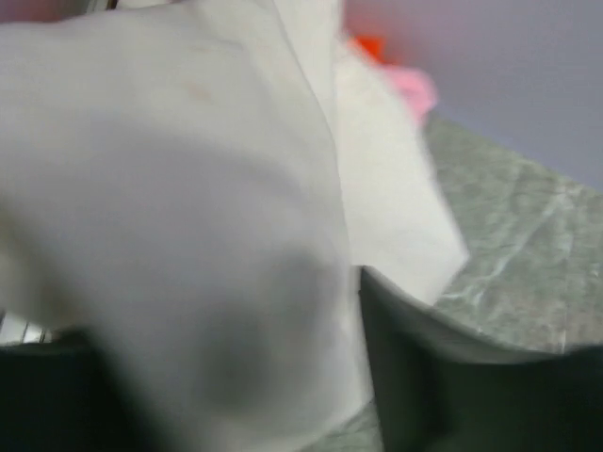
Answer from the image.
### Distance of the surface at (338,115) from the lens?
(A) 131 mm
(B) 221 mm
B

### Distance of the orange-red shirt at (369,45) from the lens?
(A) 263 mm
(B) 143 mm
A

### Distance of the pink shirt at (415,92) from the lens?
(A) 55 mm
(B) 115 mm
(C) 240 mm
C

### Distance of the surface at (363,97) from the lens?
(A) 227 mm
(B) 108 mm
A

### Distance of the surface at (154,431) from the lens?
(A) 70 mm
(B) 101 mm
B

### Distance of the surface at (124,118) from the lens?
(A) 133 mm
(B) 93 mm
A

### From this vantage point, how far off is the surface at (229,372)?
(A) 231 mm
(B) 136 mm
B

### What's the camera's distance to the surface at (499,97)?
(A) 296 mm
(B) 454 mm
A

